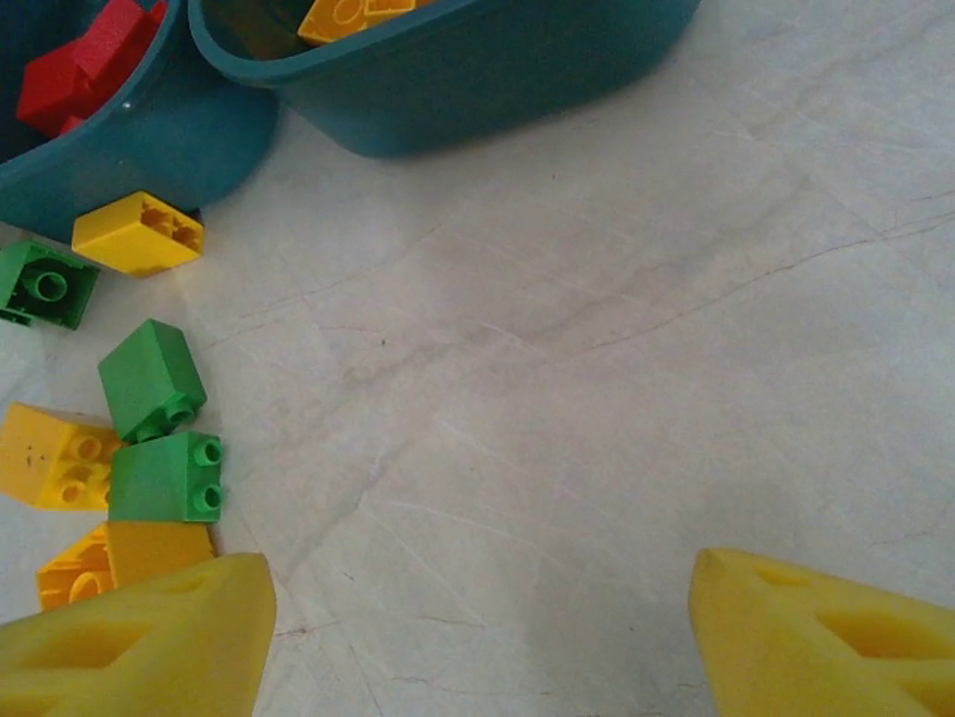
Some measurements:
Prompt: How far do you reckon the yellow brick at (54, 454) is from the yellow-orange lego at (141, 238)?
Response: 8.7 centimeters

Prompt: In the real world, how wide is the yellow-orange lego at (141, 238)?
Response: 4.5 centimeters

